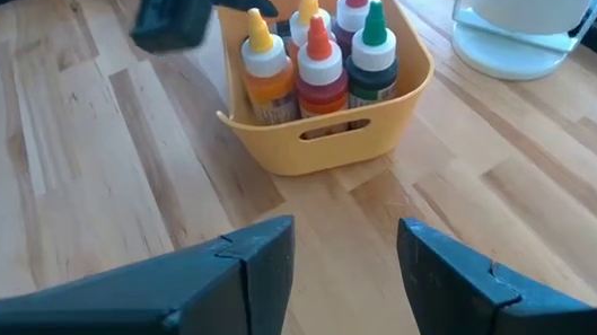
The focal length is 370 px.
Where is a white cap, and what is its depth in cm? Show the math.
Location: (372, 59)
Edge pixels: (352, 49), (395, 51)
Size in the image = √((395 - 352)² + (51 - 49)²) = 43 px
Physical size ≈ 2.6 cm
Distance = focal length · physical size / size in the image = 370 · 2.6 / 43 = 22.4 cm
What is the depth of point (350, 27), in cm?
24.9
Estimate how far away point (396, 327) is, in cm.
22.8
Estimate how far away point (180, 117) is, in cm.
33.9
